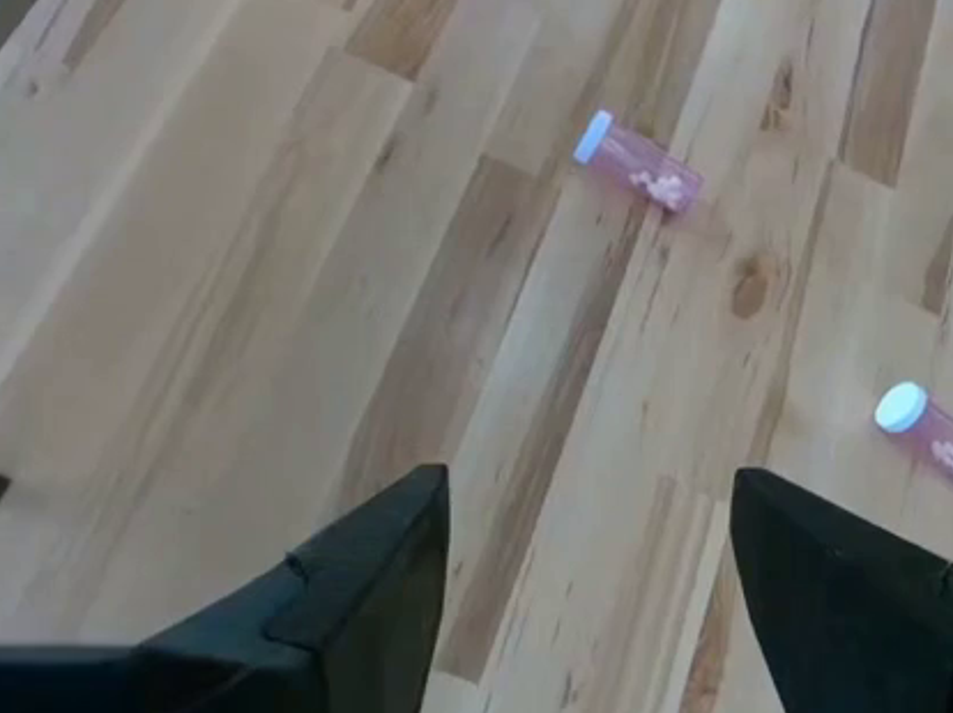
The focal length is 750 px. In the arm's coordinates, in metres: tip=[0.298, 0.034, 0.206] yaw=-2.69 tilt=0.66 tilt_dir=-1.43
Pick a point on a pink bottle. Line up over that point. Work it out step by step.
Pink bottle: pixel (615, 150)
Going straight down, the gripper lands at: (440, 560)
Offset right in the image ≈ 0.076 m
Offset up in the image ≈ 0.196 m
Image right, in the arm's axes = (cos(yaw), sin(yaw)) = (cos(-2.69), sin(-2.69)) = (-0.900, -0.436)
Image up, in the arm's axes = (-sin(yaw), cos(yaw)) = (0.436, -0.900)
Move = offset right × image right + offset up × image up = 0.076 × (-0.900, -0.436) + 0.196 × (0.436, -0.900) = (0.017, -0.210) m
Target = tip + move = (0.298, 0.034) + (0.017, -0.210) = (0.315, -0.176) m
Distance to move = √(0.017² + (-0.210)²) = 0.211 m
Lined up already (within 0.02 m)? 0.211 ≥ 0.02, so no
